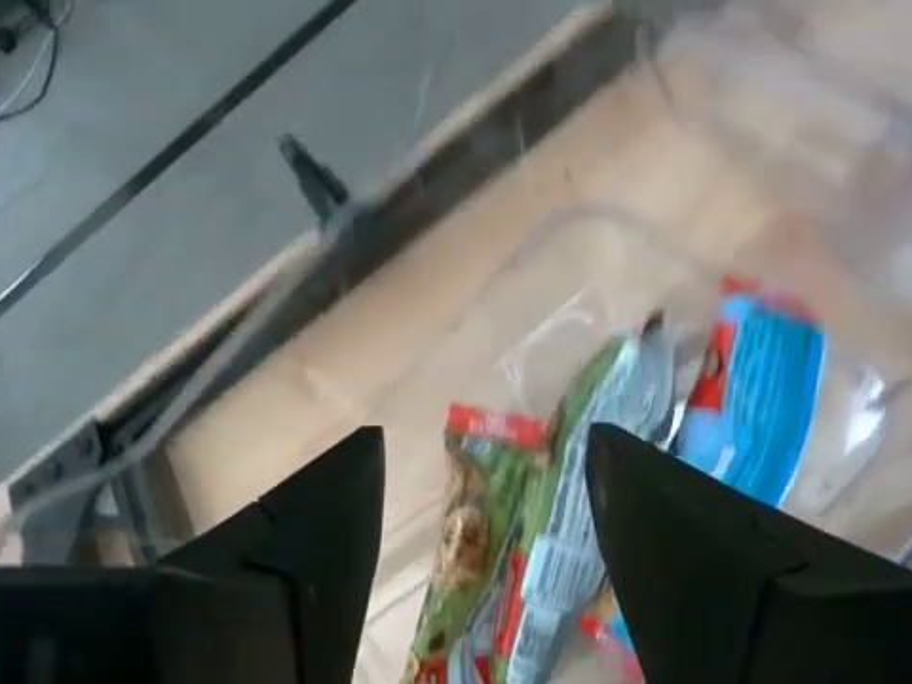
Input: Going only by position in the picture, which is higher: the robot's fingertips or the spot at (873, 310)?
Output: the spot at (873, 310)
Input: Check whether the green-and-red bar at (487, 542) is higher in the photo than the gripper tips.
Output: no
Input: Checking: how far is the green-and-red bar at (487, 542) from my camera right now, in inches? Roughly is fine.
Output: 8
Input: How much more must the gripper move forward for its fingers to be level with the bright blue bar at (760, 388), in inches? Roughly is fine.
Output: 3
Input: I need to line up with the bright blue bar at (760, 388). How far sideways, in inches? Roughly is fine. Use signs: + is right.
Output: 4
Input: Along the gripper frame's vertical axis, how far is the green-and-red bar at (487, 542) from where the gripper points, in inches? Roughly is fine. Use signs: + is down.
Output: 3
